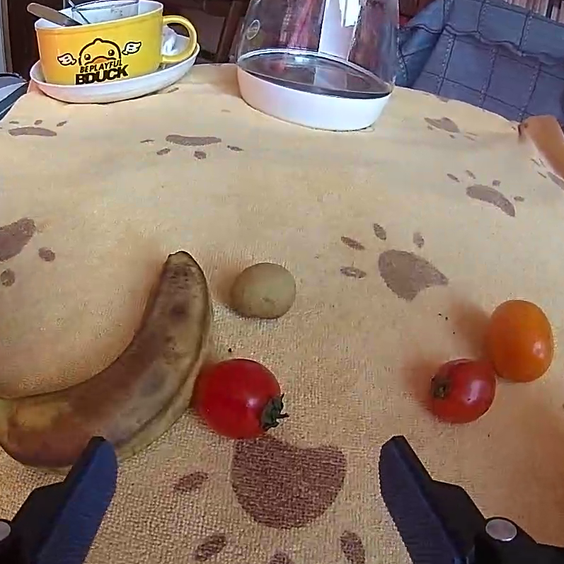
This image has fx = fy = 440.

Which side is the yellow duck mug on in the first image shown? left
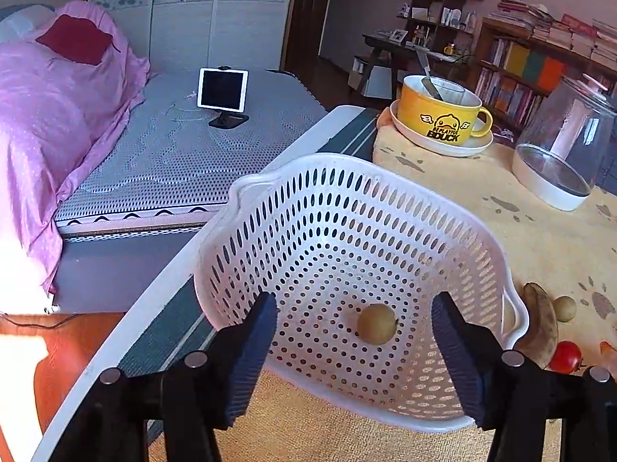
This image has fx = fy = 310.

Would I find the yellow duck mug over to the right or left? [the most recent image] right
